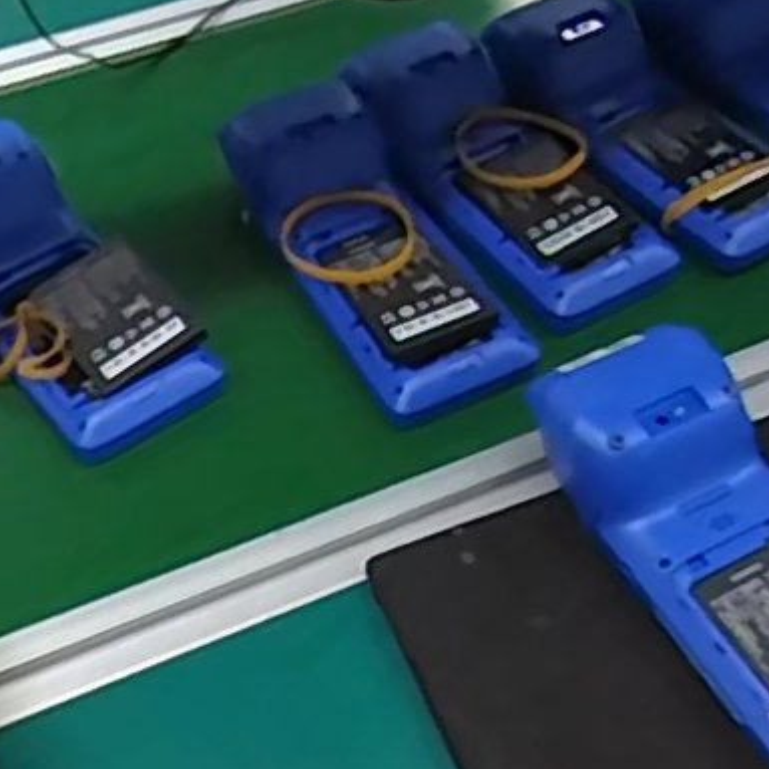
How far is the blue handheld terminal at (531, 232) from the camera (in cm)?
67.5
